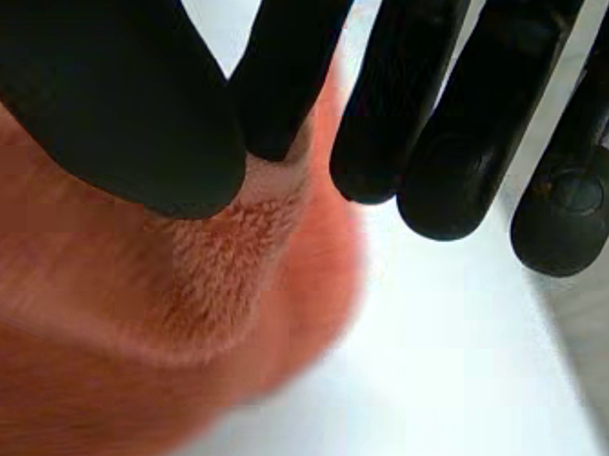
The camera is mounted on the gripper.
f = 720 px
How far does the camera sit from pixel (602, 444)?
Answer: 0.530 m
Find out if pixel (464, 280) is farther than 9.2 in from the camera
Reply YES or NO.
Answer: YES
